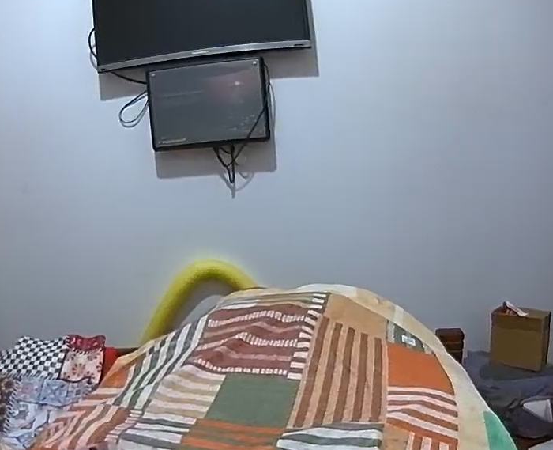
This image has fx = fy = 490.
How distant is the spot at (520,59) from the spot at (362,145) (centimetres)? Looks like 72 centimetres.
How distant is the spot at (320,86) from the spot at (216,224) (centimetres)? Looks like 60 centimetres.
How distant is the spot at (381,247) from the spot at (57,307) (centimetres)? Looks like 124 centimetres.
